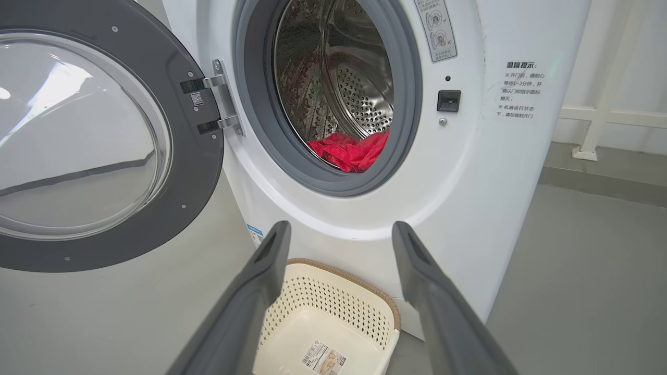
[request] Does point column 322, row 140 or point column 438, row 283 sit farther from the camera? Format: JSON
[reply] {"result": "point column 322, row 140"}
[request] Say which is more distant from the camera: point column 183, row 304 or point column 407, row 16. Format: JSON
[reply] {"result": "point column 183, row 304"}
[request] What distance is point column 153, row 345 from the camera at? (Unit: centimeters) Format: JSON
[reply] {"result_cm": 59.0}
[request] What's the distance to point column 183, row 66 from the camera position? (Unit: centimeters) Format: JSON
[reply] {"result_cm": 42.1}
